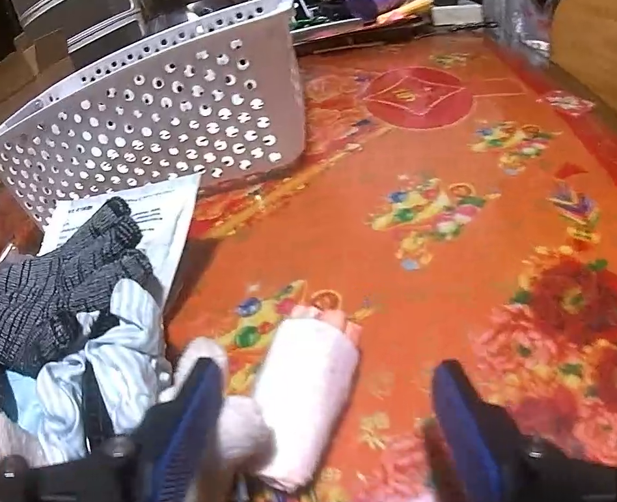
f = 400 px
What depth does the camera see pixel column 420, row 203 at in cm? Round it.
Approximately 24 cm

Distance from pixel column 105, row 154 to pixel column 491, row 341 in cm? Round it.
Approximately 28 cm

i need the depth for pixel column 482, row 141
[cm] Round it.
Approximately 28 cm

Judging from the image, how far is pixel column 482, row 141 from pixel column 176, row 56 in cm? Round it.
Approximately 23 cm

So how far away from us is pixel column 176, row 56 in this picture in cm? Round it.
Approximately 22 cm

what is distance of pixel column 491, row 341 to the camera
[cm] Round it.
Approximately 16 cm

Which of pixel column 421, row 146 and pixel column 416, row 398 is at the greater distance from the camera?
Pixel column 421, row 146

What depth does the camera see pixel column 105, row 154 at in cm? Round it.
Approximately 27 cm

